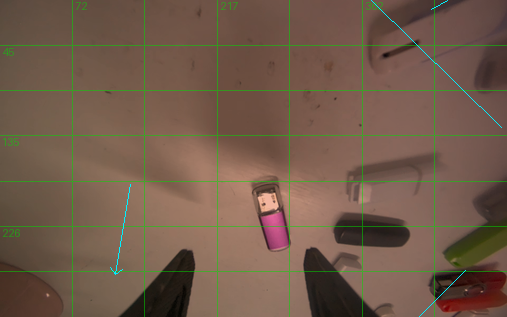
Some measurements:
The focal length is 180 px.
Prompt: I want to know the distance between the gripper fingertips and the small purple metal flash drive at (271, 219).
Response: 1.0 inches

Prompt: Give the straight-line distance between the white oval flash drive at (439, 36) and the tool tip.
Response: 5.1 inches

